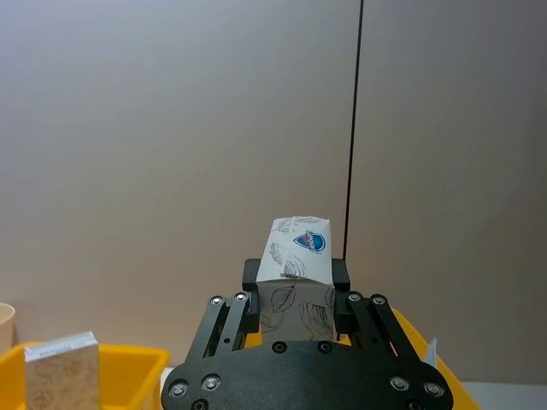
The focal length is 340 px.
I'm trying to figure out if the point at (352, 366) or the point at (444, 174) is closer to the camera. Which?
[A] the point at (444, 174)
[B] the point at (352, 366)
[B]
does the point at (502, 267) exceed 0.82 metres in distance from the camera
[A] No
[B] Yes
[A]
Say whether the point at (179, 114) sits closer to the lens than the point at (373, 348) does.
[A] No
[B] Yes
[A]
